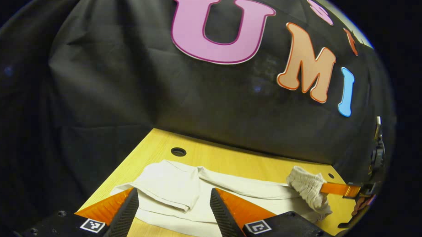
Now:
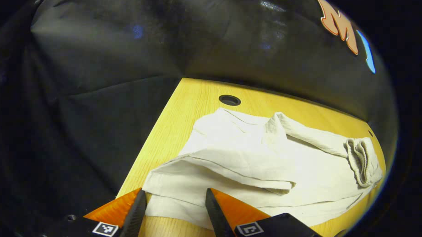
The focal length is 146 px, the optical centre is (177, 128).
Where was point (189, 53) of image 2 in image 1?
[158, 113]
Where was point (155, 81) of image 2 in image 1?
[131, 129]
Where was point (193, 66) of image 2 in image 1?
[161, 121]
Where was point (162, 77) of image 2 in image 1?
[139, 125]
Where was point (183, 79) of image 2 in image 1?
[153, 129]
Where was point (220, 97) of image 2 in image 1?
[173, 149]
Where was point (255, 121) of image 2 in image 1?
[187, 169]
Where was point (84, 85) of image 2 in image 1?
[82, 123]
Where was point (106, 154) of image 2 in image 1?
[88, 175]
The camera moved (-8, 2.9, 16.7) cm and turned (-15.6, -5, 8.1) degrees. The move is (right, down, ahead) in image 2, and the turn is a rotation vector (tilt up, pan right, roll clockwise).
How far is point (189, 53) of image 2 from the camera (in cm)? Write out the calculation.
Same point in image 1: (158, 113)
Lens distortion: too large to triangulate
Depth by eye ≈ 35.6 cm
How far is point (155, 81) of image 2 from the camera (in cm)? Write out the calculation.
Same point in image 1: (131, 129)
Lens distortion: too large to triangulate
Depth by eye ≈ 39.7 cm
